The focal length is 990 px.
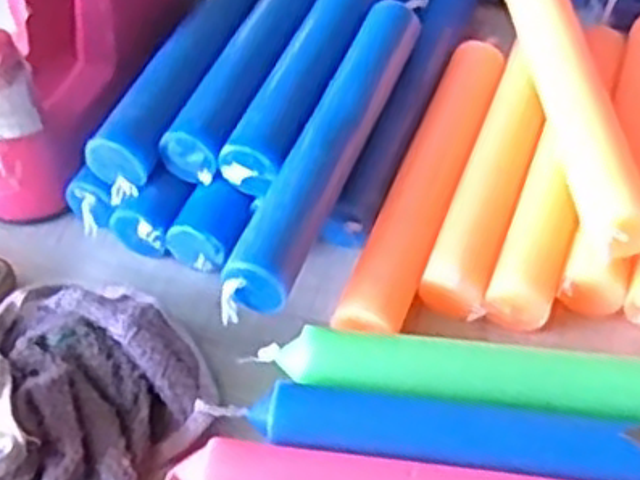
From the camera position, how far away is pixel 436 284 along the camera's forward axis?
0.420 m

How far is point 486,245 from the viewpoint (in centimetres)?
43.6

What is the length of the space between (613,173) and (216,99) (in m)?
0.183

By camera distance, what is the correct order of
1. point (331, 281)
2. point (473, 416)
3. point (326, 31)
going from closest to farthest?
point (473, 416) → point (331, 281) → point (326, 31)

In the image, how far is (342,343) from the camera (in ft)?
1.302

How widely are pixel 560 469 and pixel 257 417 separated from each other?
0.116 m

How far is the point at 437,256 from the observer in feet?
1.416

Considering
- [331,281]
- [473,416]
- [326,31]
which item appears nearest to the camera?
[473,416]

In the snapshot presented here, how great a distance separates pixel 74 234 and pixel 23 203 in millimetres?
27

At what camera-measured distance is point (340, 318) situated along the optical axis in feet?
1.360

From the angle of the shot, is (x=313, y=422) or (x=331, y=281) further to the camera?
(x=331, y=281)

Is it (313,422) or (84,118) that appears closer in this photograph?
(313,422)

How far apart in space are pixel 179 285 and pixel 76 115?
0.322 feet

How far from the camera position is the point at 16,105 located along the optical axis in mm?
438

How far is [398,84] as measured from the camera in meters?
0.502

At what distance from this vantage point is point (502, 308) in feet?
1.391

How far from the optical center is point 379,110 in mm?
482

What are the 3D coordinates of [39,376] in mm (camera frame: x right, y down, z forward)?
(-108, 53, 379)

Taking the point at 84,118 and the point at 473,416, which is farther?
the point at 84,118

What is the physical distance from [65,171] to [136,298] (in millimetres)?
90

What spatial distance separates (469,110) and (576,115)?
6.4cm

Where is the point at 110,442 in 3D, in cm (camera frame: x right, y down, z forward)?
(-8.0, 7.7, 37.3)

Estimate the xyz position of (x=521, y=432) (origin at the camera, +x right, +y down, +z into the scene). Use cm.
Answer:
(7.6, 7.3, 36.7)
